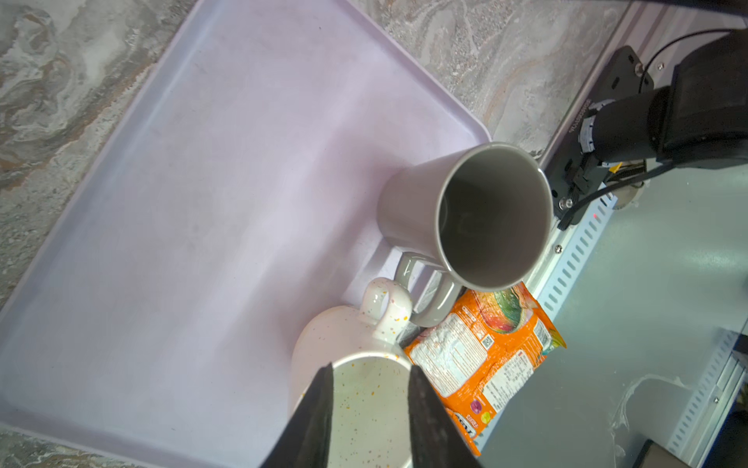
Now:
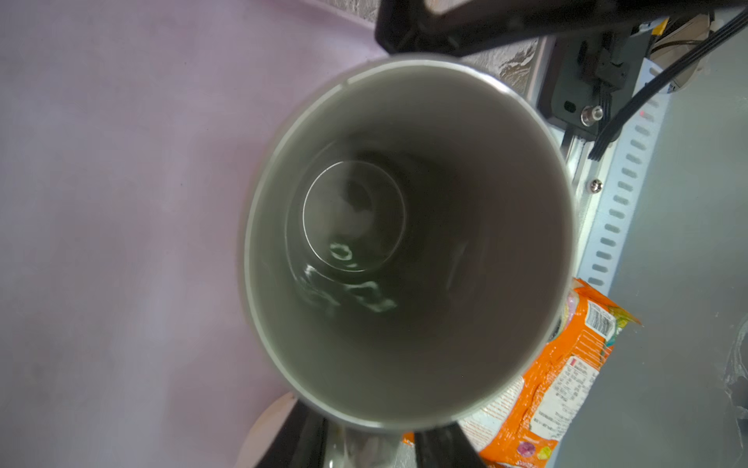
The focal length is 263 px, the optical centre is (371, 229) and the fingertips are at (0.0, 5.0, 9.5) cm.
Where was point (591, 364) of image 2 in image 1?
[531, 361]
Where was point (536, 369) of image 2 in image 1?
[496, 351]
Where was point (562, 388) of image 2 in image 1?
[509, 370]
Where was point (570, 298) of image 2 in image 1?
[528, 309]
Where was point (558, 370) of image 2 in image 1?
[509, 356]
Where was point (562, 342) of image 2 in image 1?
[516, 337]
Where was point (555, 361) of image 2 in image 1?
[509, 349]
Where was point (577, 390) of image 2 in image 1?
[518, 376]
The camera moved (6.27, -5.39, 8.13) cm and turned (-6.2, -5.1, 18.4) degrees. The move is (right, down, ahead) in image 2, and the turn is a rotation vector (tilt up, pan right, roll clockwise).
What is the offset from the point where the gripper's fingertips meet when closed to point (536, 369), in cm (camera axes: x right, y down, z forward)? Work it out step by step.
Same point in image 1: (496, 351)
Lens distortion: small
With the camera's turn undone = (496, 351) rotated by (6.2, 5.1, -18.4) degrees = (549, 274)
Shift in y = 274 - 369 = -95 px
Pixels from centre = 274 - 229 = 45 px
Depth = (focal length · move down - pixels from centre · move ahead) / shift = (263 · (-5.39) - 45 · 8.13) / (-95) = (-1417.57 - 365.85) / (-95) = -1783.42 / (-95) = 18.8 cm
Right of the camera ≈ 11.8 cm
Down from the camera ≈ 9.4 cm
Offset = (right, down, depth) - fingertips = (11.8, 9.4, 18.8) - (0.0, 5.0, 9.5) = (11.8, 4.4, 9.3) cm
Would the fingertips close on that exact spot? no
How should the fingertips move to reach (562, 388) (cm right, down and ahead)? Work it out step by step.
Same point in image 1: (509, 370)
Lens distortion: small
With the camera's turn undone = (509, 370) rotated by (6.2, 5.1, -18.4) degrees = (568, 289)
Shift in y = 289 - 388 = -99 px
Pixels from centre = 289 - 229 = 60 px
Depth = (focal length · move down - pixels from centre · move ahead) / shift = (263 · (-5.39) - 60 · 8.13) / (-99) = (-1417.57 - 487.8) / (-99) = -1905.37 / (-99) = 19.2 cm
Right of the camera ≈ 14.0 cm
Down from the camera ≈ 10.9 cm
Offset = (right, down, depth) - fingertips = (14.0, 10.9, 19.2) - (0.0, 5.0, 9.5) = (14.0, 5.9, 9.7) cm
Would the fingertips close on that exact spot? no
